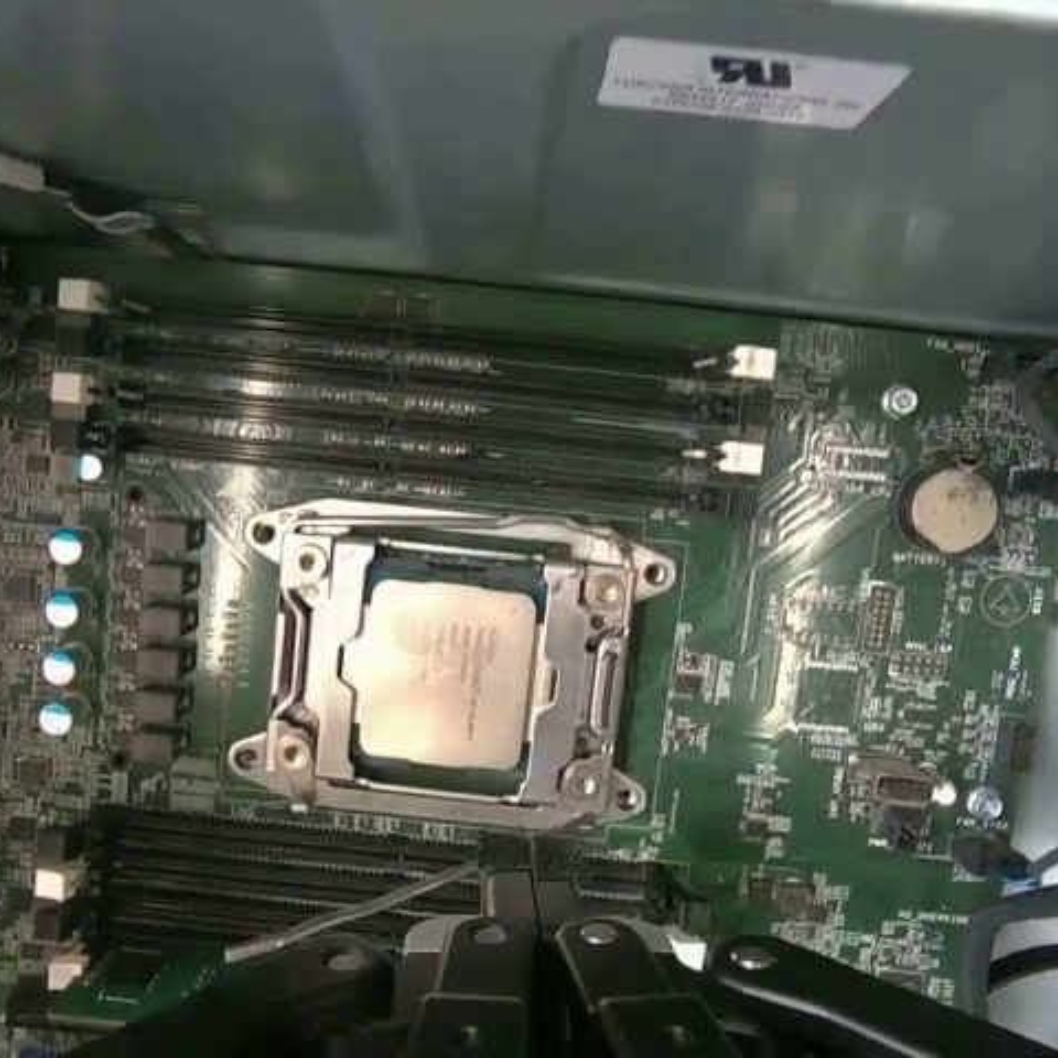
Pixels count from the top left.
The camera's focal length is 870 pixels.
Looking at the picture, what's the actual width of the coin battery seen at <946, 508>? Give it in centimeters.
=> 2.3 centimeters
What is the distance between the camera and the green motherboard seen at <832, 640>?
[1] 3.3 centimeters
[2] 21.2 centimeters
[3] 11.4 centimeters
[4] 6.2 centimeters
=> 2
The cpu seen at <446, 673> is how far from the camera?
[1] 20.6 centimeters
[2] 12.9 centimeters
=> 1
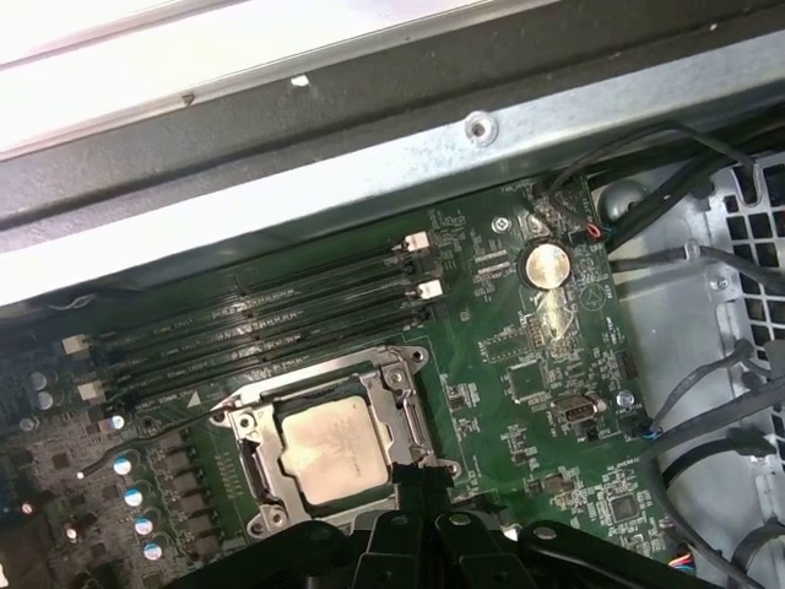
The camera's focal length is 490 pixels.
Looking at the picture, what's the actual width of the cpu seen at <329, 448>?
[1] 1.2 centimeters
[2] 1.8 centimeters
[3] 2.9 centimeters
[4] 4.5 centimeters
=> 4
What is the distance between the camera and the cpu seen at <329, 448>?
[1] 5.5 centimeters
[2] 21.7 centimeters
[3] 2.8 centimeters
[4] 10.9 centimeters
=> 2
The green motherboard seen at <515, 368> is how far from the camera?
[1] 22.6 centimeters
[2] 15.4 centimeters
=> 1
